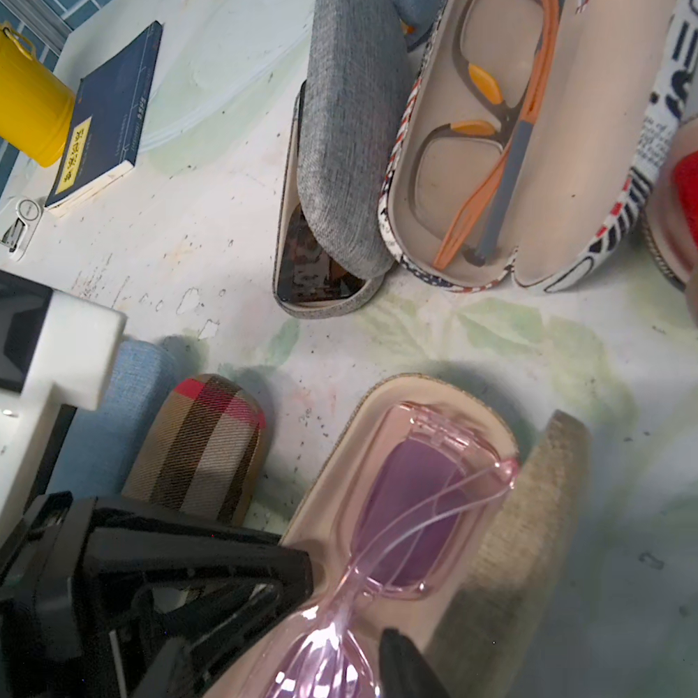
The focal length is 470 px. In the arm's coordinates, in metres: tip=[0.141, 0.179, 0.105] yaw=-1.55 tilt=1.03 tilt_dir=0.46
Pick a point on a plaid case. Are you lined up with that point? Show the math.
Plaid case: at (200, 457)
Where the gripper would land if it went straight down: (446, 639)
Offset right in the image ~ -0.095 m
Offset up in the image ~ 0.069 m
Image right, in the arm's axes = (cos(yaw), sin(yaw)) = (cos(-1.55), sin(-1.55)) = (0.021, -1.000)
Image up, in the arm's axes = (-sin(yaw), cos(yaw)) = (1.000, 0.021)
Move = offset right * image right + offset up * image up = -0.095 * (0.021, -1.000) + 0.069 * (1.000, 0.021) = (0.067, 0.096) m
Target = tip + move = (0.141, 0.179) + (0.067, 0.096) = (0.208, 0.275) m
Length of the move = sqrt(0.067**2 + 0.096**2) = 0.117 m
Lined up (within 0.02 m)? 0.117 >= 0.02, so no
